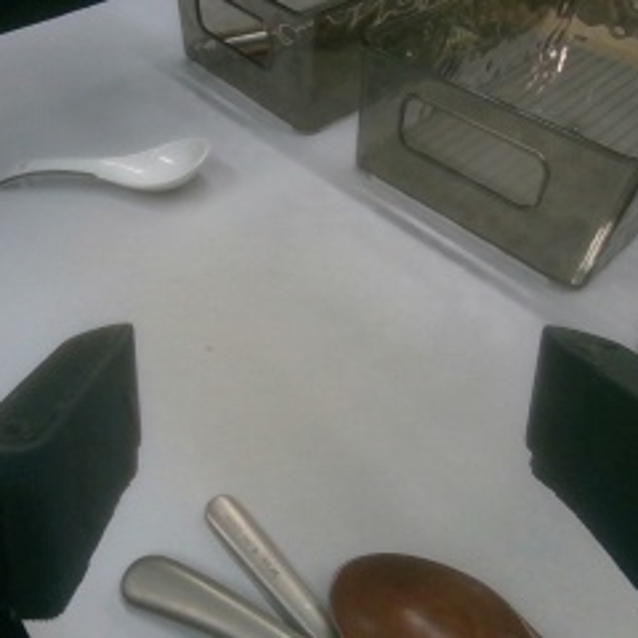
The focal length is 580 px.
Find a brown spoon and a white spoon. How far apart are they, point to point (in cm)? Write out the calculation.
Brown spoon: at (400, 596), depth ≈ 18.1 cm
White spoon: at (158, 168), depth ≈ 34.7 cm
Difference across the image ≈ 21.0 cm
Depth difference = 34.7 - 18.1 = 16.6 cm
Straight-line distance = √(difference across the image² + depth difference²) = √(21.0² + 16.6²) = 26.8 cm
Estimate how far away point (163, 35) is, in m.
0.472
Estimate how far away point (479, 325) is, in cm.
27.4
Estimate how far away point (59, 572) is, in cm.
6.9
